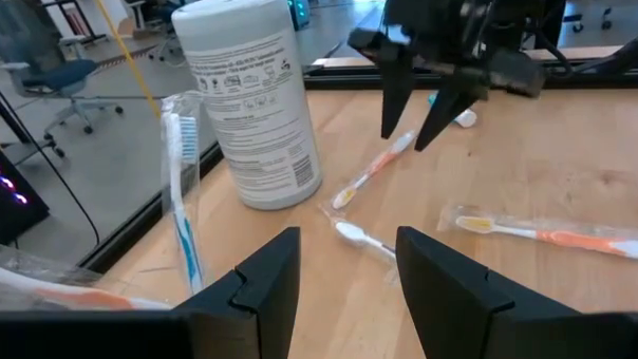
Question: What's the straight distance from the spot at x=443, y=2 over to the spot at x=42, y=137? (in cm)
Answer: 346.3 cm

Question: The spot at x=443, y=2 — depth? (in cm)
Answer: 25.0 cm

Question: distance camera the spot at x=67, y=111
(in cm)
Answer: 309.1 cm

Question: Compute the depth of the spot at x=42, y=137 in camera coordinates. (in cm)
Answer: 276.6 cm

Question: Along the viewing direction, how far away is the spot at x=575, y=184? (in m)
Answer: 0.341 m

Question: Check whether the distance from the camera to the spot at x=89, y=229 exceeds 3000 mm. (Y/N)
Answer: N

